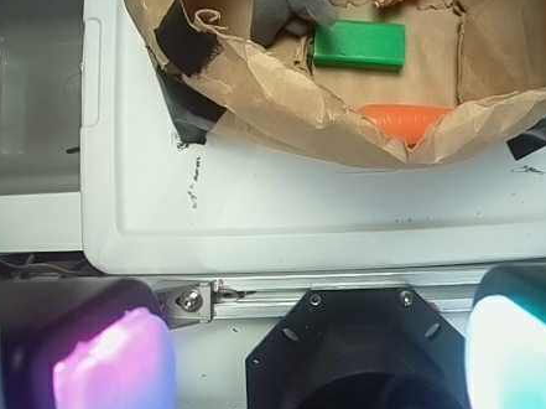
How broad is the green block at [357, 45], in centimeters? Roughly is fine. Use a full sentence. To fit around the green block at [357, 45], the fingers should spread 3 centimeters.
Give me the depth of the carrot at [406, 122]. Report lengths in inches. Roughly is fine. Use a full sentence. From where the picture was taken, the carrot at [406, 122] is about 11 inches away.
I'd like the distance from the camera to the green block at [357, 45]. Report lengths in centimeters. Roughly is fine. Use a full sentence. From the lens, the green block at [357, 45] is about 28 centimeters away.
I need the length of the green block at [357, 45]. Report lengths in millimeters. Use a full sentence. The maximum extent of the green block at [357, 45] is roughly 61 millimeters.
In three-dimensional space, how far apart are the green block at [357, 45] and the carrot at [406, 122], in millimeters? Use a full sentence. The Euclidean distance from the green block at [357, 45] to the carrot at [406, 122] measures 62 millimeters.
